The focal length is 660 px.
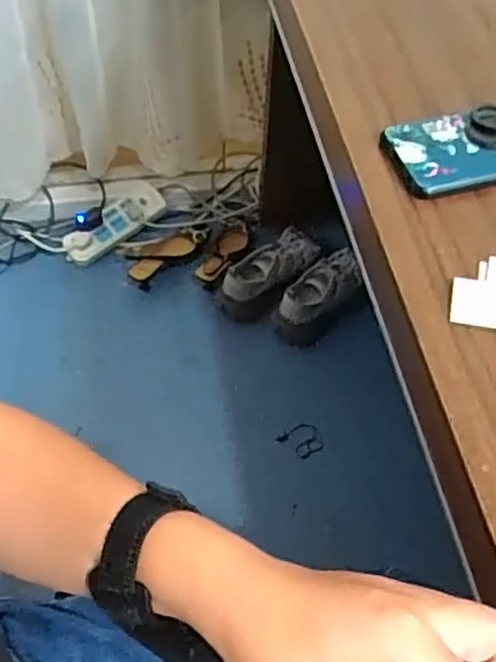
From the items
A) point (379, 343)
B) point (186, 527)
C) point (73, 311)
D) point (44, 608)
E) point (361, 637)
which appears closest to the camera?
point (361, 637)

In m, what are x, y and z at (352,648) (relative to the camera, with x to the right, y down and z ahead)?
(0.040, 0.122, 0.244)

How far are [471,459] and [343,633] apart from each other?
0.469 feet

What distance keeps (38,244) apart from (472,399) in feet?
3.936

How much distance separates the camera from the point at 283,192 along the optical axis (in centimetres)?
145.0

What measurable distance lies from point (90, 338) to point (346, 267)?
1.798 feet

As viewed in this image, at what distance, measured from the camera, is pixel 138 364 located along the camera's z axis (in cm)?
135.0

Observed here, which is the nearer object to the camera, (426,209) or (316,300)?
(426,209)

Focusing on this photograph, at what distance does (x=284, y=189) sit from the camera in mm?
1447

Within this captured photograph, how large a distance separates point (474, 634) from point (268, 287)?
42.27 inches

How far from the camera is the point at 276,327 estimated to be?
1.307 m

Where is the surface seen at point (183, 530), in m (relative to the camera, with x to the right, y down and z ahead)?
(-0.031, 0.097, 0.306)

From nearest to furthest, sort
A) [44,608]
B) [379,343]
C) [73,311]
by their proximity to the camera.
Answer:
1. [44,608]
2. [379,343]
3. [73,311]

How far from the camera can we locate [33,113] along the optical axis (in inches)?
48.17

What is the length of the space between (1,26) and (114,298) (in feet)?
1.722

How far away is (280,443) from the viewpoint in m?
1.205

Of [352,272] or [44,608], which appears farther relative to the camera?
[352,272]

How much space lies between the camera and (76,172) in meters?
1.466

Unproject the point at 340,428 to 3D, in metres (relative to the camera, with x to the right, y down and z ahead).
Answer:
(0.165, 0.180, 1.183)

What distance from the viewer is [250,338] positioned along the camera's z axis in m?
1.317

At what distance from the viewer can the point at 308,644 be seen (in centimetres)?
24.7

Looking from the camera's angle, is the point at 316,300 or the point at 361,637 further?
the point at 316,300

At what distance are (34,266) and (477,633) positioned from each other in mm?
1287
